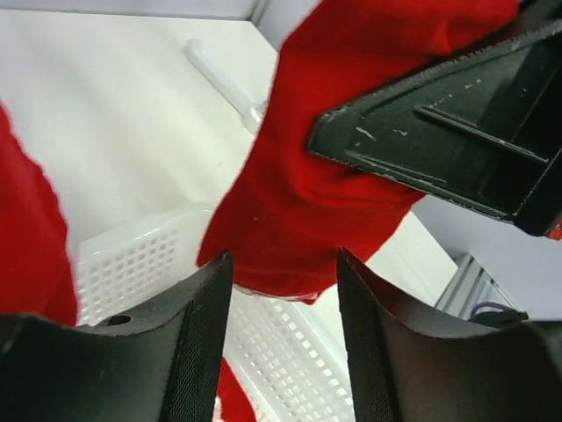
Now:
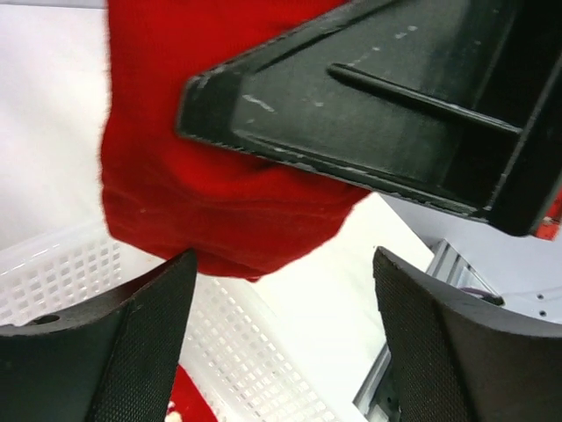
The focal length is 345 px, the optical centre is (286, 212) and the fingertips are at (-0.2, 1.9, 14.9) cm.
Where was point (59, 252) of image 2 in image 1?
[130, 245]
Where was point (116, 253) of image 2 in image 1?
[171, 248]
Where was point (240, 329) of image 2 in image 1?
[285, 334]
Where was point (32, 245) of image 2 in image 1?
[111, 237]
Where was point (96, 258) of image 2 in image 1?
[155, 252]
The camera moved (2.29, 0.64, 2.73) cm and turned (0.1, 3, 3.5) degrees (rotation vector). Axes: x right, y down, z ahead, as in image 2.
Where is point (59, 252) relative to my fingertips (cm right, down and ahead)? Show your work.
In image 1: (130, 245)
Lens distortion: small
Corrected for the turn = (130, 245) rotated by (-0.1, -3, -3.5) degrees = (110, 257)
Disparity in x = 110 - 59 = 51 px
Pixels from centre = 110 - 286 = -176 px
Depth = (focal length * move right - pixels from centre * move ahead) / disparity = (345 * 2.29 - (-176) * 2.73) / 51 = (790.05 - (-480.48)) / 51 = 1270.53 / 51 = 24.9 cm
Right of the camera ≈ -16.6 cm
Down from the camera ≈ 2.9 cm
Offset = (right, down, depth) - fingertips = (-16.6, 2.9, 24.9) - (-0.2, 1.9, 14.9) = (-16.4, 1.0, 10.0) cm
Between the fingers? no
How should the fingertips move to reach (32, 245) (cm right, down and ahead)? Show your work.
In image 1: (111, 237)
Lens distortion: small
Corrected for the turn = (111, 237) rotated by (-0.1, -3, -3.5) degrees = (90, 250)
Disparity in x = 90 - 32 = 58 px
Pixels from centre = 90 - 286 = -196 px
Depth = (focal length * move right - pixels from centre * move ahead) / disparity = (345 * 2.29 - (-196) * 2.73) / 58 = (790.05 - (-535.08)) / 58 = 1325.13 / 58 = 22.8 cm
Right of the camera ≈ -17.0 cm
Down from the camera ≈ 2.2 cm
Offset = (right, down, depth) - fingertips = (-17.0, 2.2, 22.8) - (-0.2, 1.9, 14.9) = (-16.8, 0.3, 7.9) cm
Between the fingers? no
